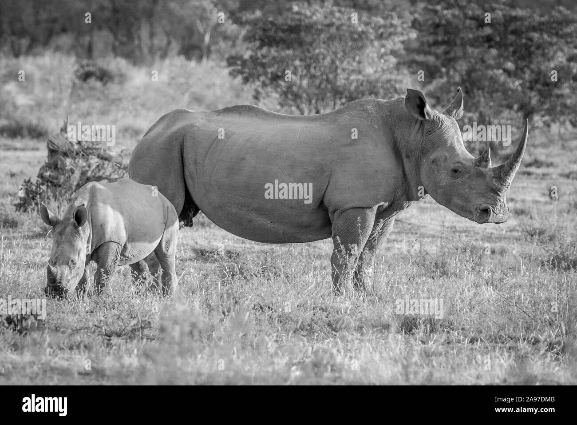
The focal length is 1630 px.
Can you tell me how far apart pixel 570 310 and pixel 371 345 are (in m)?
2.19

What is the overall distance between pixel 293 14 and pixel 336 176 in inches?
781

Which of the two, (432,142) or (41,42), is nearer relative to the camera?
(432,142)

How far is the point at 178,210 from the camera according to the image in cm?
1532

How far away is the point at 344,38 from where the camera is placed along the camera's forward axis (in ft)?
108

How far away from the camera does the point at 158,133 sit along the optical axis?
51.0 feet

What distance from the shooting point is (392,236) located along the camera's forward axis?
2194 cm

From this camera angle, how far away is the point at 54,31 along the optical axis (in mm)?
75687

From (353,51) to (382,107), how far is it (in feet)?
61.2

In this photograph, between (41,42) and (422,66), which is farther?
(41,42)

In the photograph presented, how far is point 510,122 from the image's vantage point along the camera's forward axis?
38.7 meters

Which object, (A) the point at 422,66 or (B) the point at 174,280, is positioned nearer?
(B) the point at 174,280

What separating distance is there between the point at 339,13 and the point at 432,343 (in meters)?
21.5

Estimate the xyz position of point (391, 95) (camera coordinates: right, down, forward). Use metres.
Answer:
(2.08, -2.35, 32.91)

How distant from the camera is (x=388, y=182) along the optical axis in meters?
14.2

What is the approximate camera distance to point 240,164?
14680mm

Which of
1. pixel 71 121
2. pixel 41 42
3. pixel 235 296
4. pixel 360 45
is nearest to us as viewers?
pixel 235 296

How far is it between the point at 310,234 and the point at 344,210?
0.94m

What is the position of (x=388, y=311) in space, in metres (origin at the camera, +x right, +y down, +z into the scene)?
(0.81, 0.80, 13.21)

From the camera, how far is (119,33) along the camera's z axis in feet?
250

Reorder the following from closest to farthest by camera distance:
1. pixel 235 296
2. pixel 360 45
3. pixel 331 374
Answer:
pixel 331 374
pixel 235 296
pixel 360 45

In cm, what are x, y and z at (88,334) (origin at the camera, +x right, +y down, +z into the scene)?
(-144, 88, 1177)
